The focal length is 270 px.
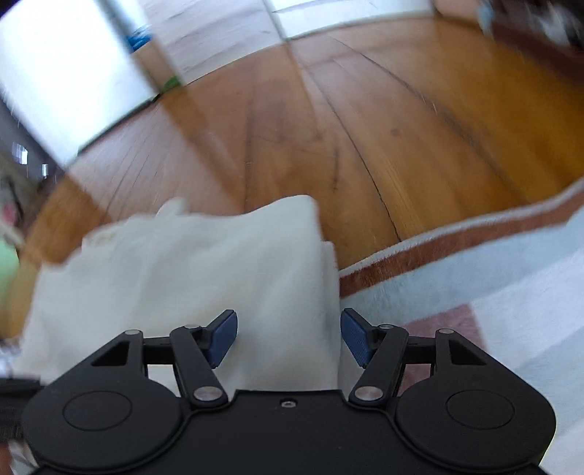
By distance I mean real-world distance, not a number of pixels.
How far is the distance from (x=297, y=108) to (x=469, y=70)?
1.178 feet

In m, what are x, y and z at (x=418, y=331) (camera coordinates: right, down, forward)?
(0.086, 0.051, 0.154)

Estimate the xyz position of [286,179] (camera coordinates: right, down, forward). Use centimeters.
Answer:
(0.1, -8.2, 30.1)

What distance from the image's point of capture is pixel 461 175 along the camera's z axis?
8.63 inches

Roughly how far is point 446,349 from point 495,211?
0.185 m

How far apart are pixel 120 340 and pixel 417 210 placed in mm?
230

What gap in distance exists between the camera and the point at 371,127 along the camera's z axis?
311 mm

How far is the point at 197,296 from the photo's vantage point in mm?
175

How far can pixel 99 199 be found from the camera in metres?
0.506

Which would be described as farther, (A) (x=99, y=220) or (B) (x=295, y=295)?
(A) (x=99, y=220)

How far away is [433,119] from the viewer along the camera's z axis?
0.283 metres

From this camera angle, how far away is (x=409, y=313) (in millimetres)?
164

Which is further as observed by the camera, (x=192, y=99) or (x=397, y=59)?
(x=192, y=99)

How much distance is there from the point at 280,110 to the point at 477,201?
1.139 ft

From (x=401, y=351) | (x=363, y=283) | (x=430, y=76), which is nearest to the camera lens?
(x=401, y=351)

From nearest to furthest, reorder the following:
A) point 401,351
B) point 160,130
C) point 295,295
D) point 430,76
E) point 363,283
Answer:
point 401,351, point 295,295, point 363,283, point 430,76, point 160,130

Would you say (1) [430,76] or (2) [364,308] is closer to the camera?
(2) [364,308]

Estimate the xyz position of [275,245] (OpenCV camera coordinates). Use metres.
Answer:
(-0.007, -0.004, 0.176)

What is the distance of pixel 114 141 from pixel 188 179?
704mm

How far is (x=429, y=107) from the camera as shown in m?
0.301

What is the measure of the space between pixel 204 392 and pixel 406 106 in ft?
1.325

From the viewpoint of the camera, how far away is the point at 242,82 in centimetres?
61.8

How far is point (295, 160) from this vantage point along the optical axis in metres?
0.316
